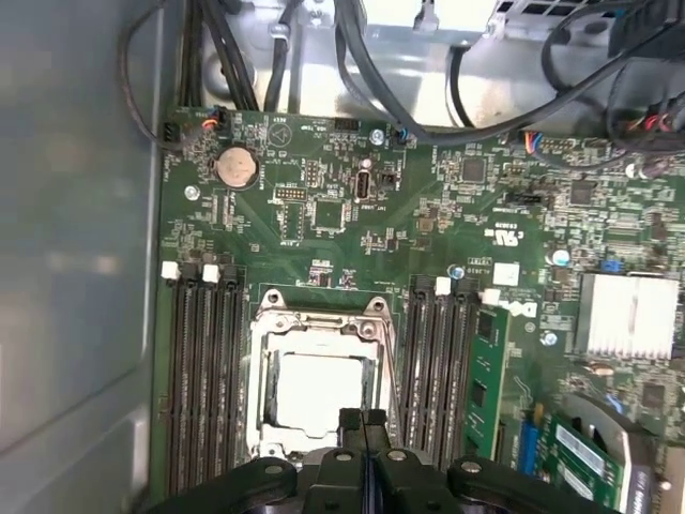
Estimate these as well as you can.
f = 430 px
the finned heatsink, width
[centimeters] 4.8 cm
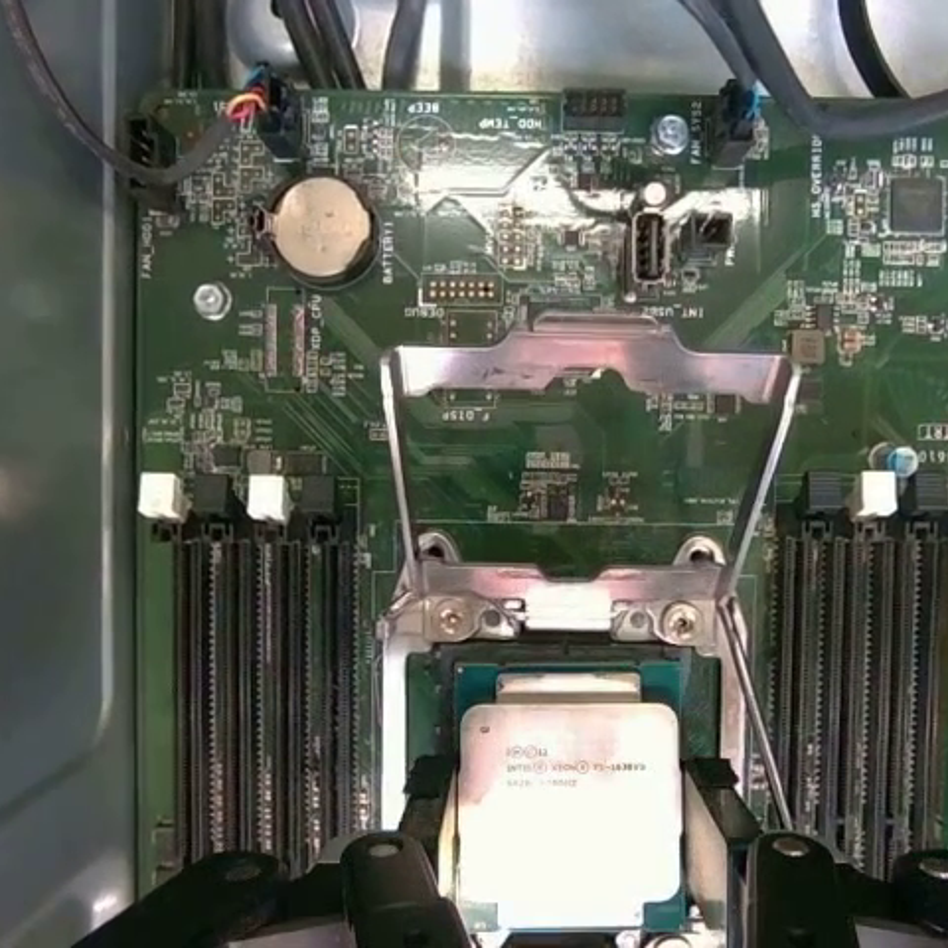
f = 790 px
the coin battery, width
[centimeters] 2.1 cm
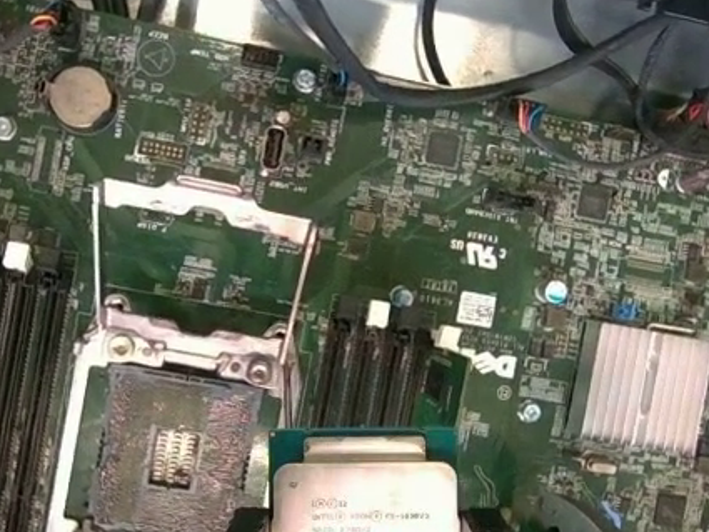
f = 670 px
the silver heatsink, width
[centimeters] 4.7 cm
